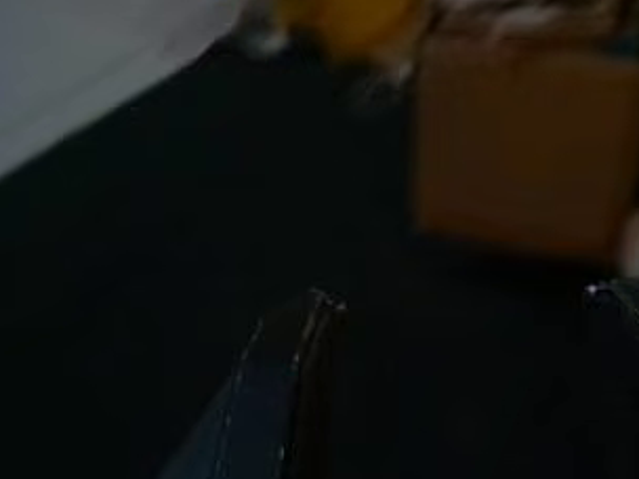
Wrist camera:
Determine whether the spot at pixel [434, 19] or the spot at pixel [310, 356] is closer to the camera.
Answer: the spot at pixel [310, 356]
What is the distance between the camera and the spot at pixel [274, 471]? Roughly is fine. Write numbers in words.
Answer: eight centimetres
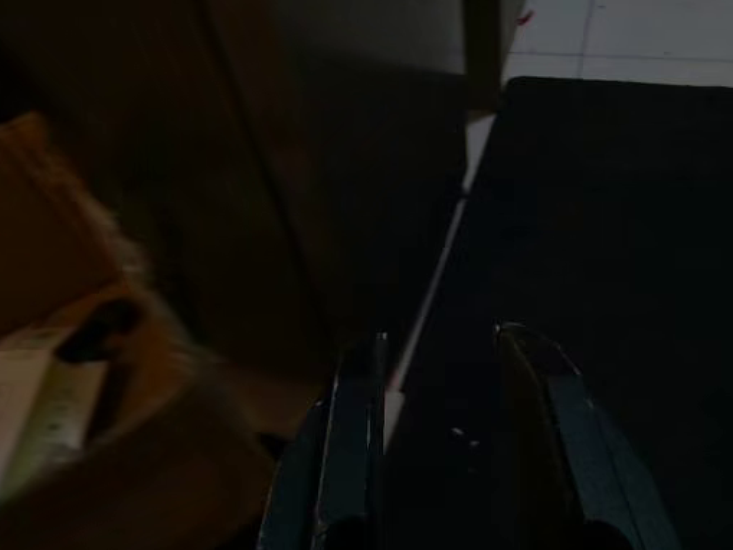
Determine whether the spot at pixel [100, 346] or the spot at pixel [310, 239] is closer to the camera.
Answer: the spot at pixel [100, 346]
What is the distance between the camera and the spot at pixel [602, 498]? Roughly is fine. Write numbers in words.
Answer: seven centimetres
